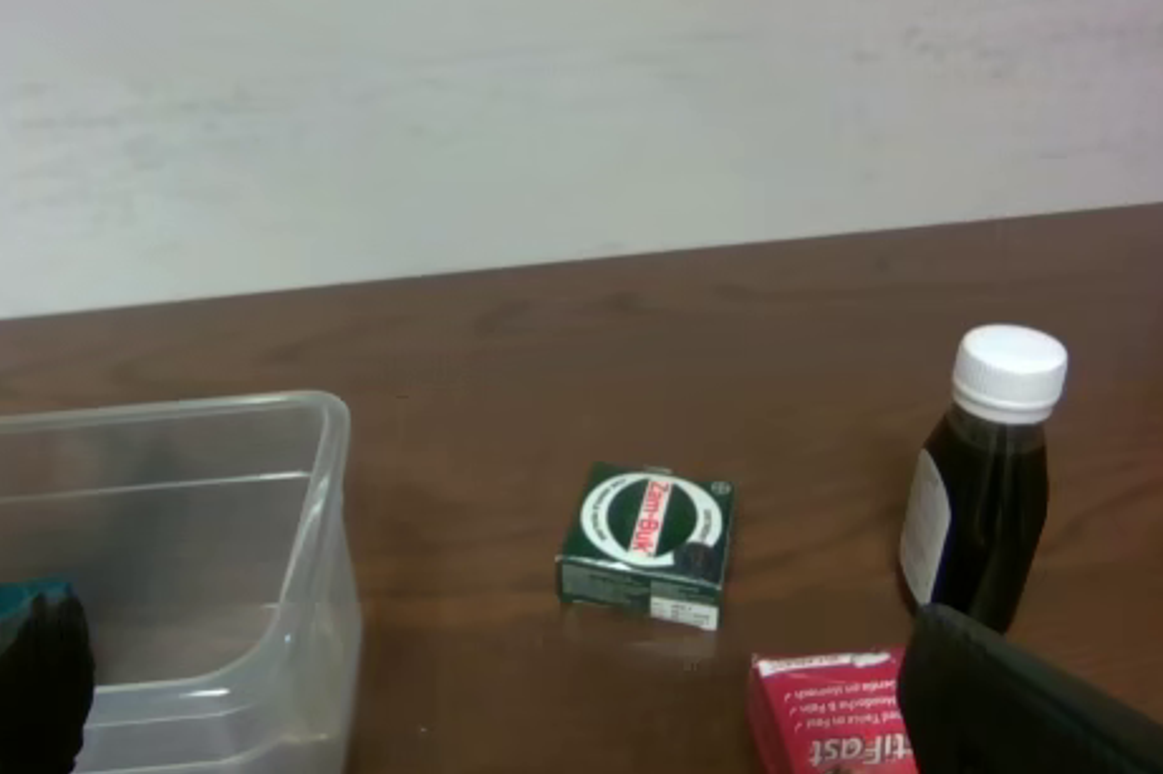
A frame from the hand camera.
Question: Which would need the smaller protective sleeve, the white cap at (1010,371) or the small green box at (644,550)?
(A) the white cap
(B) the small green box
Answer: A

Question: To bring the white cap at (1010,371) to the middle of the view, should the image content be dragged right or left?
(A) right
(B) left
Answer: B

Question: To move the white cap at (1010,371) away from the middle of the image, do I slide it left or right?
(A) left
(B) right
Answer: B

